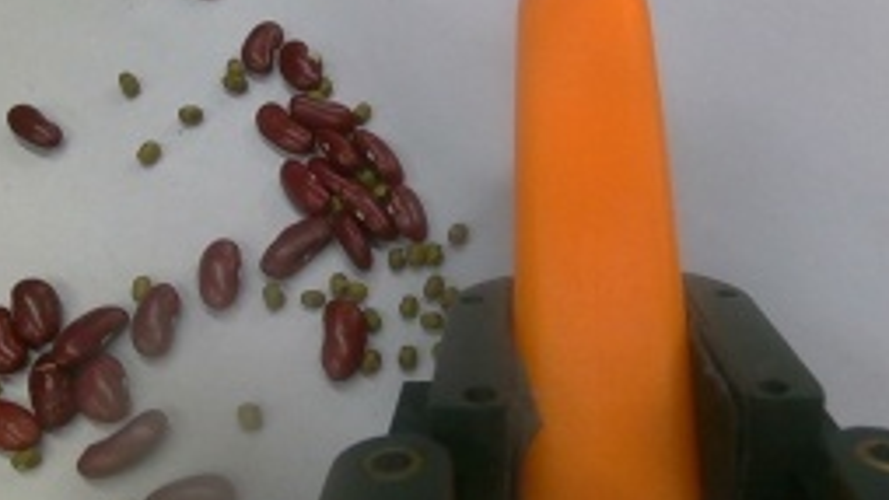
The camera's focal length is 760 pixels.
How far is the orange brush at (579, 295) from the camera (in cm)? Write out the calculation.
Physical size ≈ 1.9 cm
Endpoints: (516, 299), (680, 290)
Size in the image = sqrt((680 - 516)^2 + (299 - 290)^2) = 164 px
Depth = focal length * physical size / size in the image = 760 * 1.9 / 164 = 8.8 cm
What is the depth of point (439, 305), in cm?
16.7
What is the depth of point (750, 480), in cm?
7.4
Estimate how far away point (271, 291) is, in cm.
16.1
